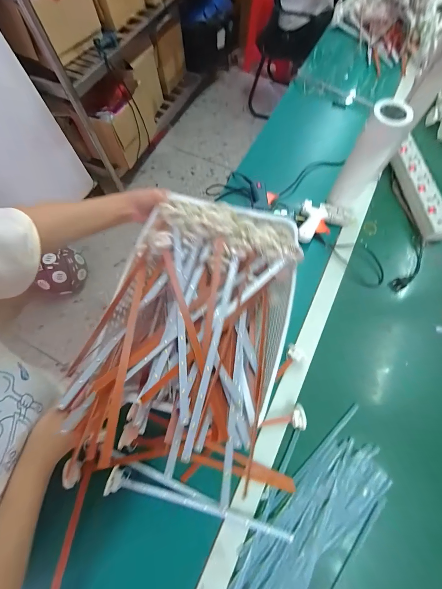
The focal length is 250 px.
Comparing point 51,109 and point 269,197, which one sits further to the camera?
point 51,109

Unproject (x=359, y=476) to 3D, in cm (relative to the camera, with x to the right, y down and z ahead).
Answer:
(22.8, 30.0, 41.3)

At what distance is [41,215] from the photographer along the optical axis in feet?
1.223

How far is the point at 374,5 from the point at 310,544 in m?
1.456

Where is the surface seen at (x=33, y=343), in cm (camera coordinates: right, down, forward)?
(-91.1, 23.8, 122.1)

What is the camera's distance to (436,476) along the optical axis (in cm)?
50.5

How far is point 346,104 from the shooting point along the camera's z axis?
741mm

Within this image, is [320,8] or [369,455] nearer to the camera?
[369,455]

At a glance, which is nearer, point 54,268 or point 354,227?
point 354,227

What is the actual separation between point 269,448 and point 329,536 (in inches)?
5.58

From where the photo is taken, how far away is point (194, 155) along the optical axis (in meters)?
1.682

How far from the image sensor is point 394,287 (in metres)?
0.532

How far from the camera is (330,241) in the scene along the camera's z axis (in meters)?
0.566

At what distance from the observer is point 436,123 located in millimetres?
701

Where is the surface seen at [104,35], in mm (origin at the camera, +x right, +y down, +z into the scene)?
(-464, -1036, 1003)

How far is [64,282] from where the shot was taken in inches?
47.02

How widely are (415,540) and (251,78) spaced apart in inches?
96.95

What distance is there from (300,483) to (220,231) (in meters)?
0.432

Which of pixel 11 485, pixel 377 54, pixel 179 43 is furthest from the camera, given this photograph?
pixel 179 43

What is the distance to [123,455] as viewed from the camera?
40.5 centimetres

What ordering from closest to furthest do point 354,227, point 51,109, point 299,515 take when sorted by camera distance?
point 299,515, point 354,227, point 51,109

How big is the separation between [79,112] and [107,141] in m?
0.170

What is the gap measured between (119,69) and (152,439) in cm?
156.4
